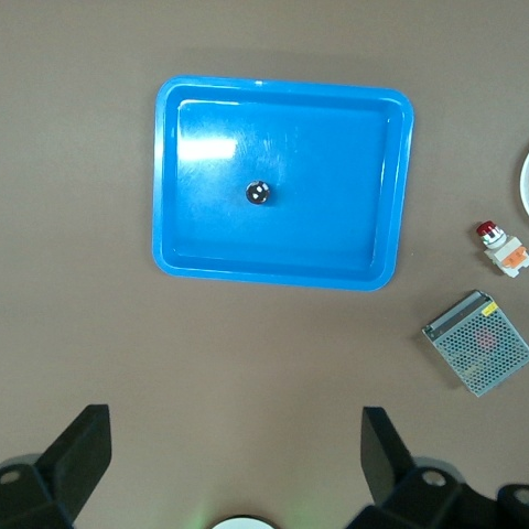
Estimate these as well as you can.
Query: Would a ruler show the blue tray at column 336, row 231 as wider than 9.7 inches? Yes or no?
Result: yes
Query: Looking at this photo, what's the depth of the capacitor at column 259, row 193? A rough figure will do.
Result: Looks like 55 centimetres.
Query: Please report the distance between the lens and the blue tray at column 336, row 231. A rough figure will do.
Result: Maybe 60 centimetres.
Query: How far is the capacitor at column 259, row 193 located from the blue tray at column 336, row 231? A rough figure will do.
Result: Approximately 13 centimetres.
